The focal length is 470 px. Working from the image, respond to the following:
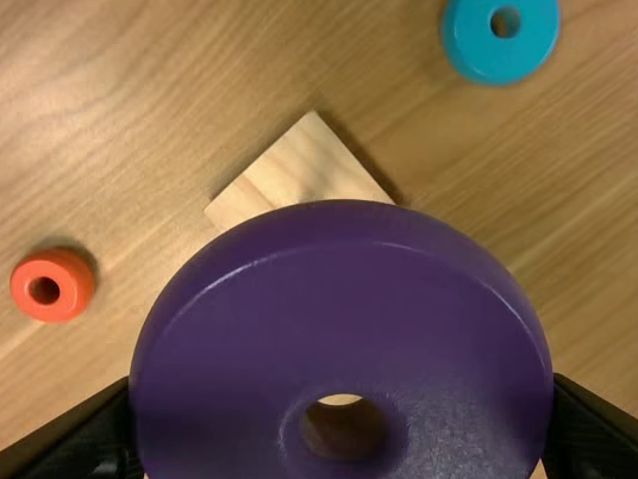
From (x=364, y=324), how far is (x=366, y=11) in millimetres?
230

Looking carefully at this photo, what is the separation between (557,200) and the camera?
286 mm

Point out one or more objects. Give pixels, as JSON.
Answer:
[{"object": "purple ring", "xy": [358, 285]}]

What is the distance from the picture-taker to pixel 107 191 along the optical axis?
276mm

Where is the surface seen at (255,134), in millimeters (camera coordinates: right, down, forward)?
(-36, -61, 271)

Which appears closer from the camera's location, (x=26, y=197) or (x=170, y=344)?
(x=170, y=344)

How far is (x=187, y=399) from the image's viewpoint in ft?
0.259

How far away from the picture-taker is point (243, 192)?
26.0 cm

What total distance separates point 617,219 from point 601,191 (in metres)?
0.023

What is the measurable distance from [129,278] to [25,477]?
0.801 ft

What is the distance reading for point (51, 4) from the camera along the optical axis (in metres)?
0.251

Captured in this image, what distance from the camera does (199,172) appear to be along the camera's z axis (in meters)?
0.275

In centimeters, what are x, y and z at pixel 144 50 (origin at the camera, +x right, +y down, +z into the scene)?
(-9.5, -10.3, 25.8)

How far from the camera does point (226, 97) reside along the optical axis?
265mm

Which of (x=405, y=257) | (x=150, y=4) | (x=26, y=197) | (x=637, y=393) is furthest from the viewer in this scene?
(x=637, y=393)

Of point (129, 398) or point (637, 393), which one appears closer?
point (129, 398)

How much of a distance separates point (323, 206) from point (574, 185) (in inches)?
10.25

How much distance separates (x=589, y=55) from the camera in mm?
266
